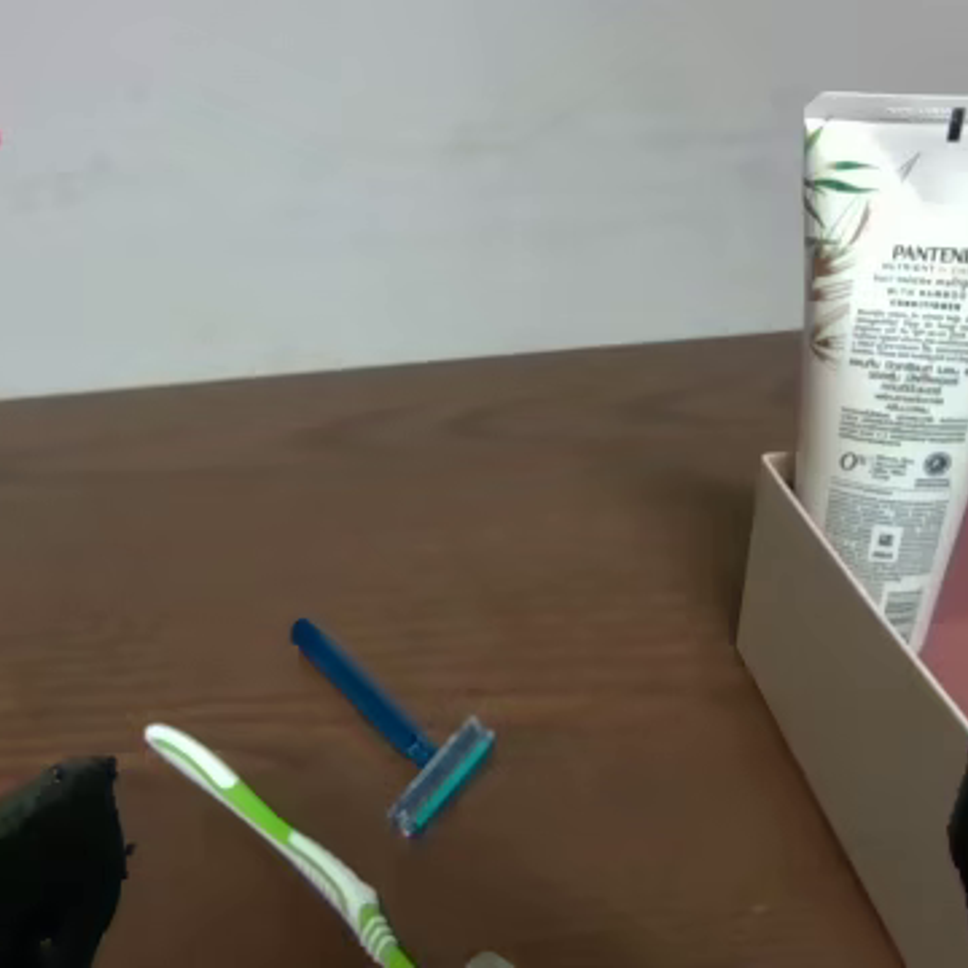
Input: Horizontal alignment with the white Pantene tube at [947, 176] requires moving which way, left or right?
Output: I'd say right.
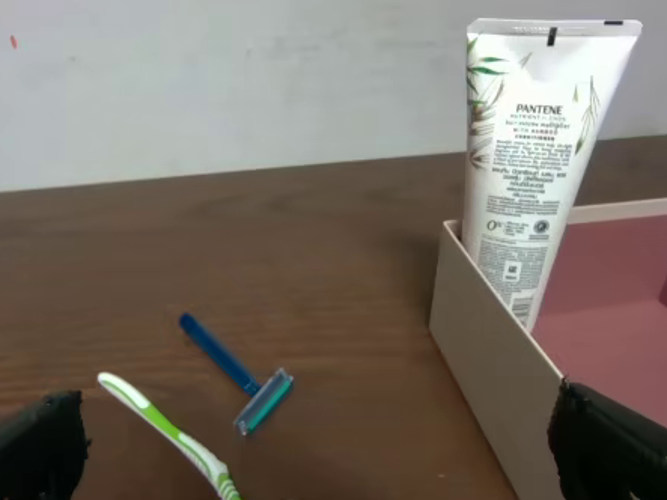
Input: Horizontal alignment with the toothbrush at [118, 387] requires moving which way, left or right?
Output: I'd say left.
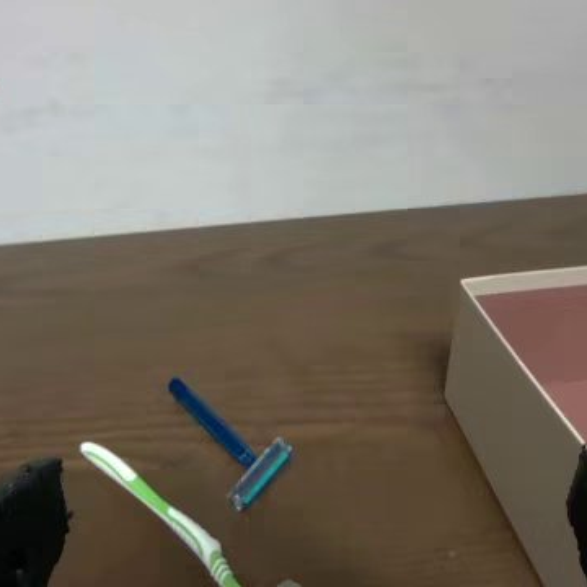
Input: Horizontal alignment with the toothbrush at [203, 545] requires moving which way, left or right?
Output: I'd say left.
